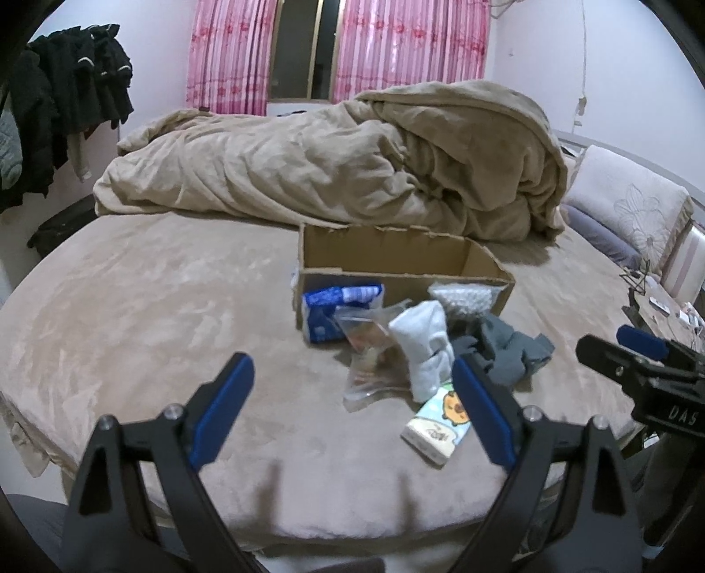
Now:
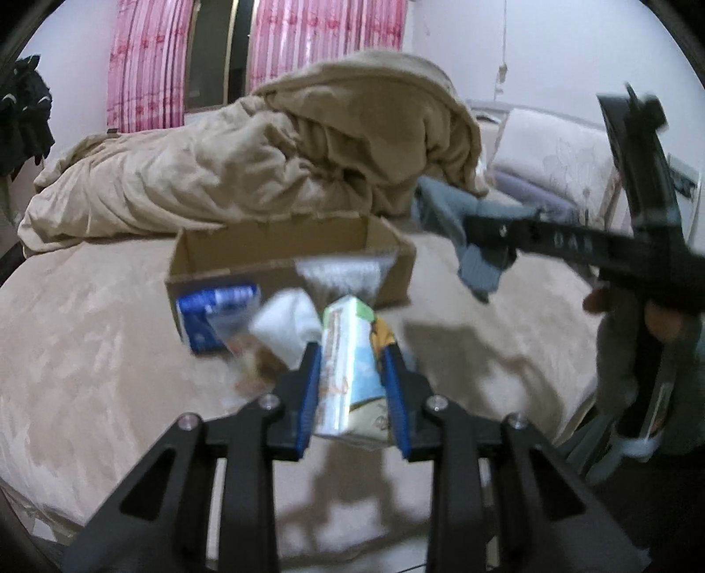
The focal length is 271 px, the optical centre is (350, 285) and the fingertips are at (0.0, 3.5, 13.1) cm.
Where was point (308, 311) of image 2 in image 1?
[441, 322]
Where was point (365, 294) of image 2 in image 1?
[478, 316]
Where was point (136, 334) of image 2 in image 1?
[245, 315]
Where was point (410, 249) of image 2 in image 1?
[511, 281]
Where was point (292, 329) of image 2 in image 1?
[426, 336]
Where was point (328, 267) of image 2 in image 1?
[452, 287]
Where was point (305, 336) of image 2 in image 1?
[432, 343]
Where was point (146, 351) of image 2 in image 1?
[260, 334]
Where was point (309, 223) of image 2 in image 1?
[420, 238]
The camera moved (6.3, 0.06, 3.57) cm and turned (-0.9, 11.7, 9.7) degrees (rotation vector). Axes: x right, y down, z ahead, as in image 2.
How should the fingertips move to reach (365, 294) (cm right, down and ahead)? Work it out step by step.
Match in image 1: (478, 316)
Lens distortion: too large to triangulate
Depth by eye ≈ 22.9 cm
Right of the camera = (x − centre x) × depth ÷ focal length = (365 − 350) × 22.9 ÷ 271 = 1.3 cm
Down from the camera = (y − centre y) × depth ÷ focal length = (294 − 285) × 22.9 ÷ 271 = 0.8 cm
Offset = (right, down, depth) − fingertips = (1.3, 0.8, 22.9) − (0.0, 3.5, 13.1) = (1.3, -2.7, 9.8) cm
Between the fingers? no
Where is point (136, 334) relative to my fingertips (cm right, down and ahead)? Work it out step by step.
Match in image 1: (245, 315)
Lens distortion: too large to triangulate
Depth by eye ≈ 21.5 cm
Right of the camera ≈ -22.5 cm
Down from the camera ≈ 5.2 cm
Offset = (right, down, depth) − fingertips = (-22.5, 5.2, 21.5) − (0.0, 3.5, 13.1) = (-22.5, 1.7, 8.4) cm
Between the fingers? no
